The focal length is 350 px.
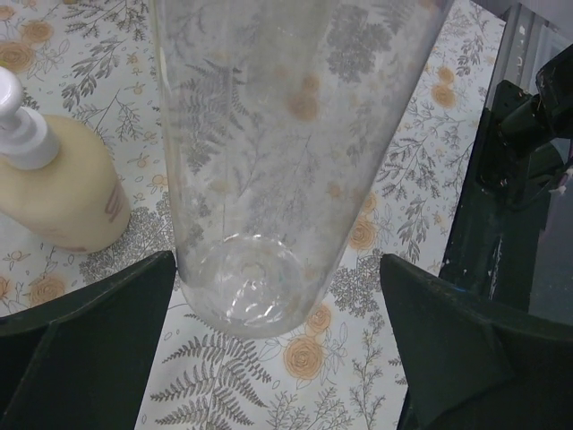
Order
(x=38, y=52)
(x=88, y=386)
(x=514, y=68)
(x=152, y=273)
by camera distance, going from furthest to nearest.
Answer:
1. (x=514, y=68)
2. (x=38, y=52)
3. (x=152, y=273)
4. (x=88, y=386)

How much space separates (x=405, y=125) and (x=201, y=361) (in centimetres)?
37.5

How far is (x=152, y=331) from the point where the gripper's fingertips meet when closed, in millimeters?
55

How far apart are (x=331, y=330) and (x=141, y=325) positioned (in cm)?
26.8

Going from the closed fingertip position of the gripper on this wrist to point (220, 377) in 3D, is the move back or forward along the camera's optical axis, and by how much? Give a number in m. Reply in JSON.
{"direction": "forward", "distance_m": 0.166}

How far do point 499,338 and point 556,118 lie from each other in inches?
18.15

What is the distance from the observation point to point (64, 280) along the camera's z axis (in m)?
0.308

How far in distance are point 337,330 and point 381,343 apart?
0.051 metres

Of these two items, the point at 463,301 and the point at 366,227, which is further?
the point at 366,227

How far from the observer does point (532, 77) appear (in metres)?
0.564

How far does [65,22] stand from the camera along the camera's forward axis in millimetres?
387

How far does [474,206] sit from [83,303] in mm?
474

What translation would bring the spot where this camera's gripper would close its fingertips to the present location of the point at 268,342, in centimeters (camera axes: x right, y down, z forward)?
(-0.9, 10.1, 18.6)

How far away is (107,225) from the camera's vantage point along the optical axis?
28.1 centimetres

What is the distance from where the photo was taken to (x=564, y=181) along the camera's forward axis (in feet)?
1.660

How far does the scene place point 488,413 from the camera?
0.240 ft

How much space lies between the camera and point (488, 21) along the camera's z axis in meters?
0.581

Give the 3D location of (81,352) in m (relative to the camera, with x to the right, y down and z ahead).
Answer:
(-0.047, 0.032, 0.082)

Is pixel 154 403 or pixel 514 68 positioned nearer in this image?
pixel 154 403

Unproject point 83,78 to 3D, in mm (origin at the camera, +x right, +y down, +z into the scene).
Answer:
(-210, -150, 372)

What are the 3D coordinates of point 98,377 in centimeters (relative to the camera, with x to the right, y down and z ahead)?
(-4.7, 4.1, 9.0)

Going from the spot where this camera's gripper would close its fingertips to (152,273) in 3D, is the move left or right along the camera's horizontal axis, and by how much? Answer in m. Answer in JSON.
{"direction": "left", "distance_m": 0.045}

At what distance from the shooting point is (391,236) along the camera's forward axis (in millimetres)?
405

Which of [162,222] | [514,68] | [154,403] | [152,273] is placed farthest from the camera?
[514,68]

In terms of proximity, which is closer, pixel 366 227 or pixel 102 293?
pixel 102 293

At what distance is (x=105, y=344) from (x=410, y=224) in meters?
0.382

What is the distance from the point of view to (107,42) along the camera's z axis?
0.392 metres
